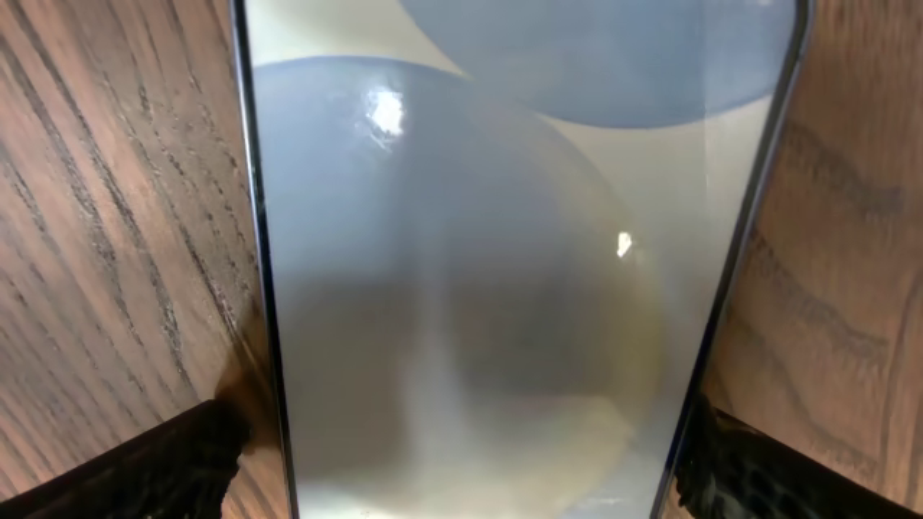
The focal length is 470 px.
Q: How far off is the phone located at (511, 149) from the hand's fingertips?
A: 5.6 centimetres
